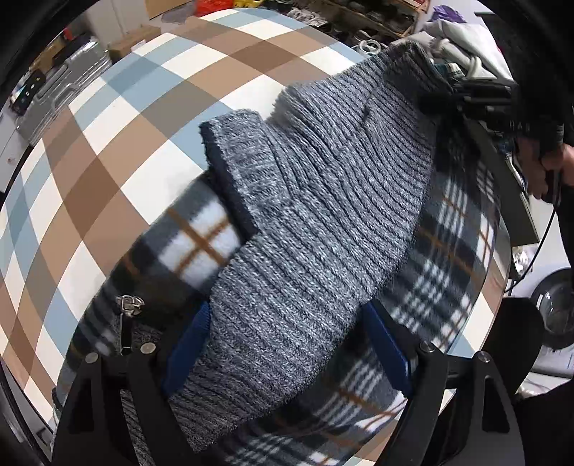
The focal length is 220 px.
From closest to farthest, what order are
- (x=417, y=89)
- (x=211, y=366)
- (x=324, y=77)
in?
(x=211, y=366) → (x=417, y=89) → (x=324, y=77)

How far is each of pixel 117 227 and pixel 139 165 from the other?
0.061 metres

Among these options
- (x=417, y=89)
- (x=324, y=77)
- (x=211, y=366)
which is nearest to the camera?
(x=211, y=366)

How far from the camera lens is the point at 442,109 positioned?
0.141 meters

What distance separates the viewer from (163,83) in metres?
0.169

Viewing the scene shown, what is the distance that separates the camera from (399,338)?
0.257 ft

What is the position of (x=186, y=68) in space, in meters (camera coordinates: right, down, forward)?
(-0.119, -0.206, 0.175)

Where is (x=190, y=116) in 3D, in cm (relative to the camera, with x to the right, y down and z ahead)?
(-9.4, -12.4, 17.3)

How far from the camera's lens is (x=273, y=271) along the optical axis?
0.346 feet

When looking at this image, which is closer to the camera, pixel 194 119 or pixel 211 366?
pixel 211 366

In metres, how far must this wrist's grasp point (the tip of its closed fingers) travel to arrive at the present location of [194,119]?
0.183

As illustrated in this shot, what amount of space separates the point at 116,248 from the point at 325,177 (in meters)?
0.183

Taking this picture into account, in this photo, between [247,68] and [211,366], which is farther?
[247,68]

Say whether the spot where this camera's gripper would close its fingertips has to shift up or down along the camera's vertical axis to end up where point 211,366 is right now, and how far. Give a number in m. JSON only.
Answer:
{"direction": "down", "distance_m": 0.028}

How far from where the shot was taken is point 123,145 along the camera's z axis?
160mm

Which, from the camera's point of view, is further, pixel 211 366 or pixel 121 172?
pixel 121 172

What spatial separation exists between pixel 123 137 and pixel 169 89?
7.3cm

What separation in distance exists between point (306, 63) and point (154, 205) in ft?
0.769

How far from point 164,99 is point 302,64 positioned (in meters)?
0.164

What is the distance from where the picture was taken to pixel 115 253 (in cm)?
15.3

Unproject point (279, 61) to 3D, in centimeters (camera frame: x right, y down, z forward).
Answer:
(-1.0, -21.7, 19.4)

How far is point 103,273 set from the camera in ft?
0.489

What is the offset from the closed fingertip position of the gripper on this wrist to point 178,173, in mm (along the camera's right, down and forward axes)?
(-95, -96, 37)

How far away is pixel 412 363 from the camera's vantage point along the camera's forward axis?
63 mm

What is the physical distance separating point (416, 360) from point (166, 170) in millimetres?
216

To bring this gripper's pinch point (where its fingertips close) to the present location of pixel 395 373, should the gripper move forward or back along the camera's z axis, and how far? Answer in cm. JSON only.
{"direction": "back", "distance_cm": 6.0}

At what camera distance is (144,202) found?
161mm
